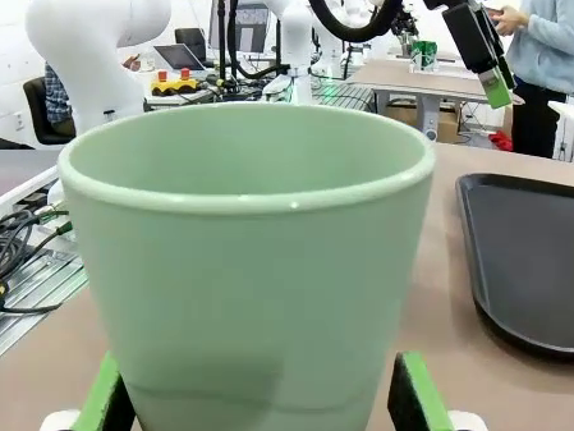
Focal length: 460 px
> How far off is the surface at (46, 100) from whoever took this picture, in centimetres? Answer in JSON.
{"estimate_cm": 207.3}
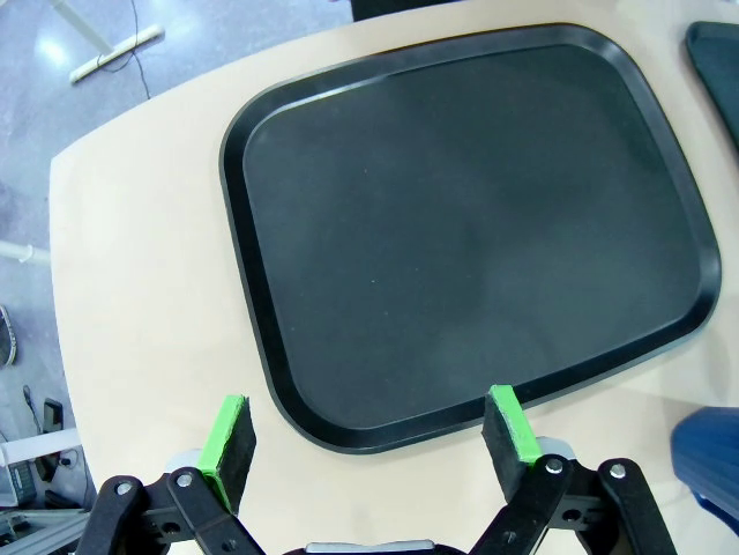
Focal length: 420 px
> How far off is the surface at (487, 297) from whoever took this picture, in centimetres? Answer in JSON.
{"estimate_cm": 26.4}
